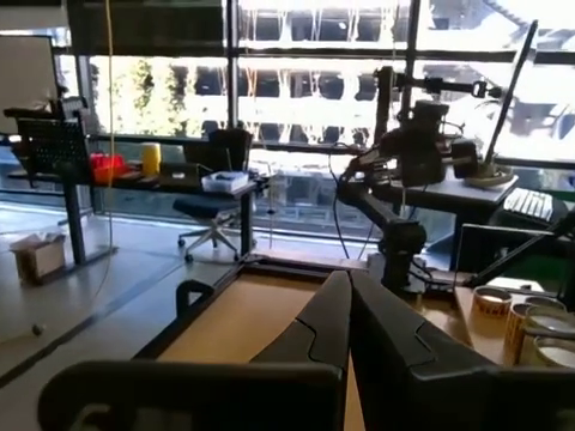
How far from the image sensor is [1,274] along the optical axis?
289.1 centimetres

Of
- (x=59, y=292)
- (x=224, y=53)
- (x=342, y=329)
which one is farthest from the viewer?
(x=224, y=53)

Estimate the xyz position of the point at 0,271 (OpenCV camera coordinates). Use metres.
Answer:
(-2.110, 0.412, 2.956)

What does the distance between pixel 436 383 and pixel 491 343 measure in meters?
0.653

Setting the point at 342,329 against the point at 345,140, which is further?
the point at 345,140

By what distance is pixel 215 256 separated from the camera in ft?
11.081

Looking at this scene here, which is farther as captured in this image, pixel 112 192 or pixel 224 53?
pixel 112 192

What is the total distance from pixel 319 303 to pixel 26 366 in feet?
7.652

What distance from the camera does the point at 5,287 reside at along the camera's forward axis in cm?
271.1

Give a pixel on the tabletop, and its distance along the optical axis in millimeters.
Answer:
(236, 316), 754 millimeters

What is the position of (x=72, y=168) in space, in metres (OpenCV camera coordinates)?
(-1.252, -0.276, 2.330)

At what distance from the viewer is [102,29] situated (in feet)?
12.074

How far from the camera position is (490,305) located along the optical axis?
667 millimetres

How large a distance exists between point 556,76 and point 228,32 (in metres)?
2.781

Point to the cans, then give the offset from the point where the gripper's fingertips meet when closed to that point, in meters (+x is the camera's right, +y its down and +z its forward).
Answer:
[570, 357], offset (0.291, 0.134, 0.290)

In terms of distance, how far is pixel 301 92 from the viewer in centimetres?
345.2

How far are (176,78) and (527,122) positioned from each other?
312.9cm

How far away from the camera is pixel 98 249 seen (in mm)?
3354

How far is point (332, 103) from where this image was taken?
341.4cm
